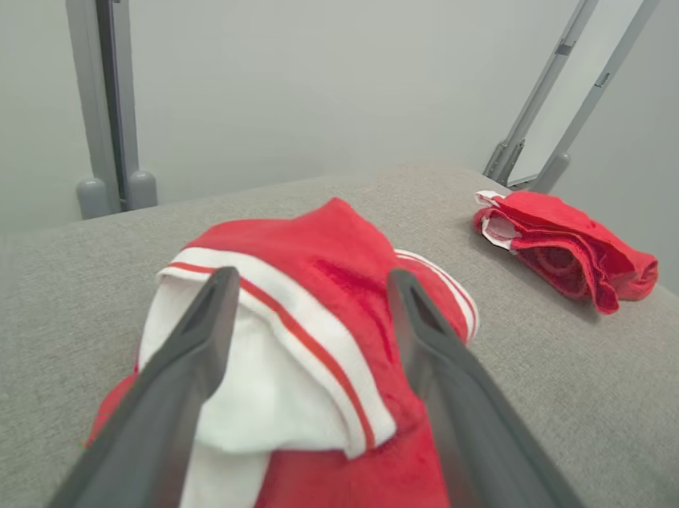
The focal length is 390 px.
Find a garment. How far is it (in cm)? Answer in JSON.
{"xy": [569, 248], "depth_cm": 32.4}
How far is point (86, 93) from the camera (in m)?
0.478
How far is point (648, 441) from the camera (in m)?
0.255
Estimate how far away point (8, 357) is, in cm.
20.5
